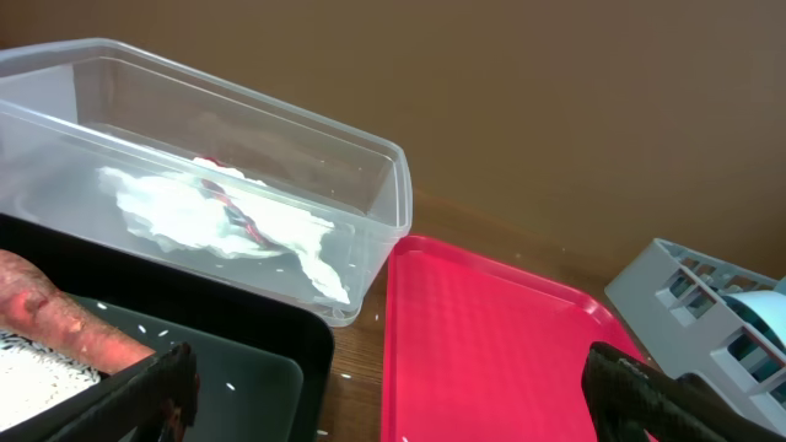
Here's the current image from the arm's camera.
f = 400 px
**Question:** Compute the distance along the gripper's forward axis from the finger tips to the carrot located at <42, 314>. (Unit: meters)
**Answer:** 0.100

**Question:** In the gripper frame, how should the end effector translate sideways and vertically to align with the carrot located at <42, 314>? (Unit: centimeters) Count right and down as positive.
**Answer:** (-19.1, 6.8)

